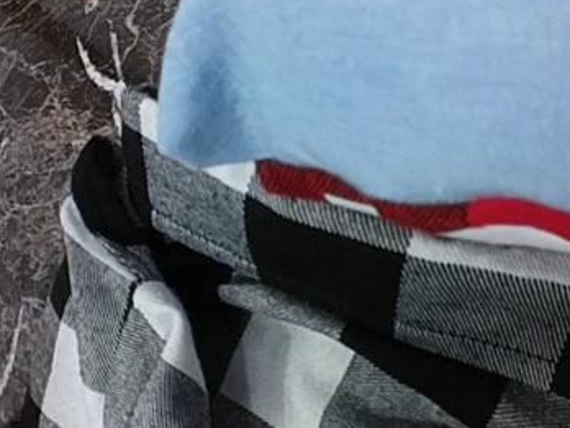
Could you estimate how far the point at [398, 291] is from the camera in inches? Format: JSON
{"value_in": 4.6}
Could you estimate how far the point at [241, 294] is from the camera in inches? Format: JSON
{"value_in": 5.9}
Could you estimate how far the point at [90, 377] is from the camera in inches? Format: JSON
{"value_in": 6.1}
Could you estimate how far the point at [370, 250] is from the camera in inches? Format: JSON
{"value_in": 4.4}
